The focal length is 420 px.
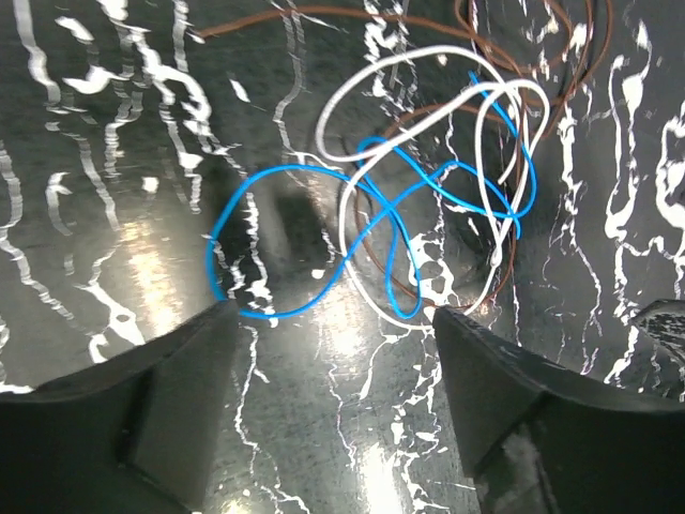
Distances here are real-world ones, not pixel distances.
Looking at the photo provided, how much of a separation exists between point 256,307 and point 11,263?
0.110 m

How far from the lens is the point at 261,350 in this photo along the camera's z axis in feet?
0.722

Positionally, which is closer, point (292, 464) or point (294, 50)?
point (294, 50)

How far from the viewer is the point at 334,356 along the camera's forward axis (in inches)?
9.07

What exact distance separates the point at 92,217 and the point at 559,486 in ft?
0.657

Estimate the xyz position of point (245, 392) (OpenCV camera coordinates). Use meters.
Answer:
(-0.053, 0.070, 0.223)

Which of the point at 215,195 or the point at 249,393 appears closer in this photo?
the point at 215,195

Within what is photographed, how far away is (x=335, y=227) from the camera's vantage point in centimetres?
21.6

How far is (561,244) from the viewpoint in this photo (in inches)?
9.84

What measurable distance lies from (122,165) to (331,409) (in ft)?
0.542

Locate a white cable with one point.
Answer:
[429,102]

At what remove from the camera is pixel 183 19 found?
7.11 inches

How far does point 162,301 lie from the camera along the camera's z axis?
20.3 centimetres

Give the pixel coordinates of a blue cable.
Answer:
(361, 237)

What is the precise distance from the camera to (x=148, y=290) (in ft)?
0.658

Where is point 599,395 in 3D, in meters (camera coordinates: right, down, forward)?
(0.044, 0.023, 0.072)

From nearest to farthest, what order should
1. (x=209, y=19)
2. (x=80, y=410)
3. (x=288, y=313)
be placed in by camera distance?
1. (x=80, y=410)
2. (x=209, y=19)
3. (x=288, y=313)

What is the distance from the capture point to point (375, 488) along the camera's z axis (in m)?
0.255

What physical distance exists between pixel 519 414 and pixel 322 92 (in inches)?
6.62
